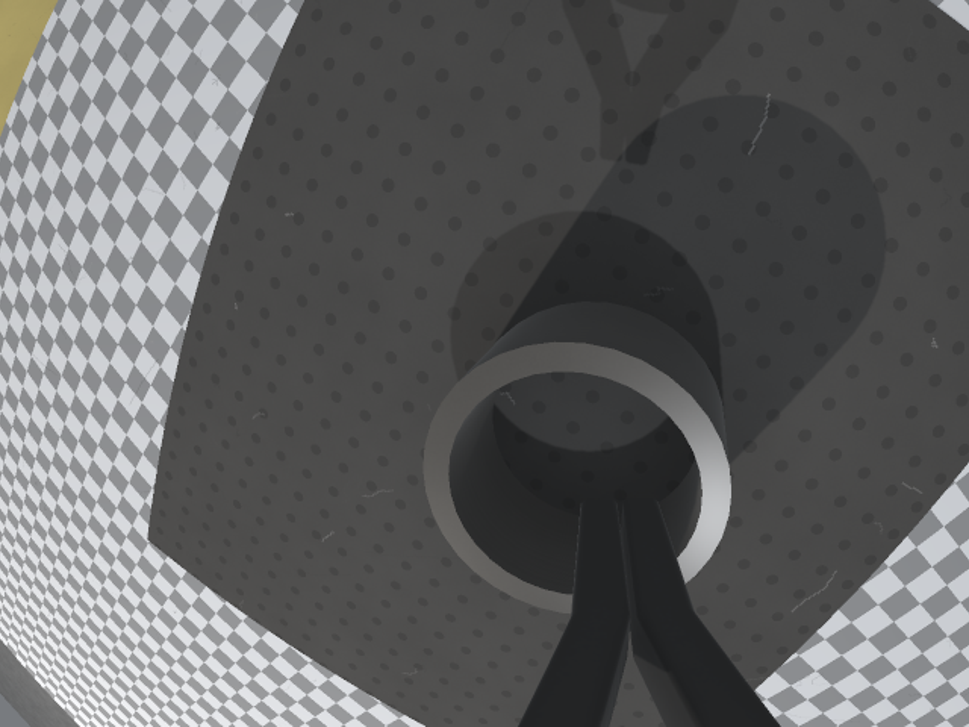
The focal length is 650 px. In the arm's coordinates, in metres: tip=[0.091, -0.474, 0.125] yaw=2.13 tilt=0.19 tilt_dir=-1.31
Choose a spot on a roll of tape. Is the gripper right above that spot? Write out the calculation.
Roll of tape: pixel (526, 524)
Where the gripper would land: (652, 352)
Error right in the image ≈ -0.040 m
Error up in the image ≈ -0.061 m
Image right, in the arm's axes = (cos(yaw), sin(yaw)) = (cos(2.13), sin(2.13)) = (-0.531, 0.848)
Image up, in the arm's axes = (-sin(yaw), cos(yaw)) = (-0.848, -0.531)
Move = error right × image right + error up × image up = -0.040 × (-0.531, 0.848) + (-0.061) × (-0.848, -0.531) = (0.073, -0.002) m
Goal = tip + move = (0.091, -0.474) + (0.073, -0.002) = (0.164, -0.476) m
Length of the move = √(0.073² + (-0.002)²) = 0.073 m
Lined up (within 0.02 m)? 0.073 ≥ 0.02, so no
